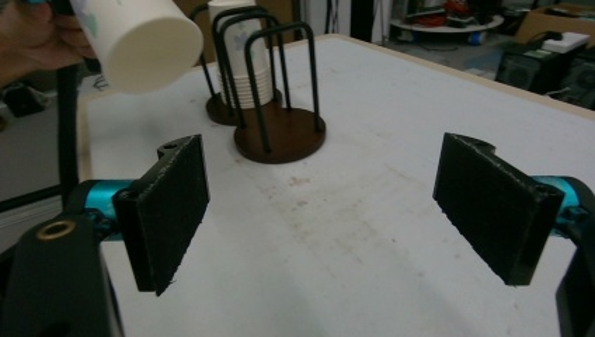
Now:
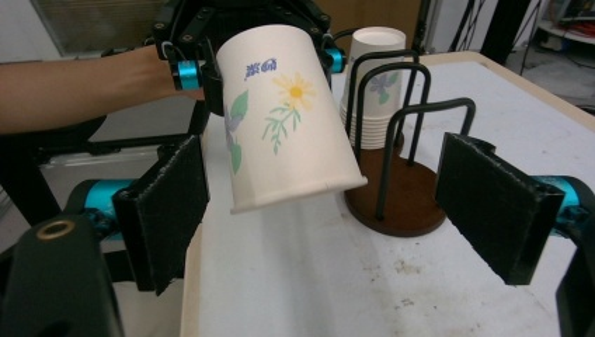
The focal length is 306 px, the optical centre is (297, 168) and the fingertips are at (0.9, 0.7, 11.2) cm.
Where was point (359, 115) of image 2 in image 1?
[230, 76]
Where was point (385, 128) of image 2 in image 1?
[258, 84]
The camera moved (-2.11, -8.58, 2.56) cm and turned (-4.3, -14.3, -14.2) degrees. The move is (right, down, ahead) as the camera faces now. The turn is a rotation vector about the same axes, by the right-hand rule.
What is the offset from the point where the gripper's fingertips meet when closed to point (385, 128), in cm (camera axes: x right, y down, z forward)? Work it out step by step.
Match in image 1: (258, 84)
Lens distortion: small
With the camera's turn undone = (258, 84) rotated by (4.3, 14.3, 14.2) degrees = (360, 60)
Parallax in y = 60 - 128 = -68 px
Pixels from centre = 60 - 168 = -108 px
Depth = (focal length * move down - pixels from centre * move ahead) / parallax = (306 * (-8.58) - (-108) * 2.56) / (-68) = (-2625.48 - (-276.48)) / (-68) = -2349 / (-68) = 34.5 cm
Right of the camera = (x - centre x) * depth / focal length = (385 - 297) * 34.5 / 306 = 9.9 cm
Down from the camera = (y - centre y) * depth / focal length = (128 - 168) * 34.5 / 306 = -4.5 cm
Offset = (right, down, depth) - fingertips = (9.9, -4.5, 34.5) - (0.9, 0.7, 11.2) = (9.0, -5.2, 23.3) cm
If I closed now, would that point be between the fingertips? no
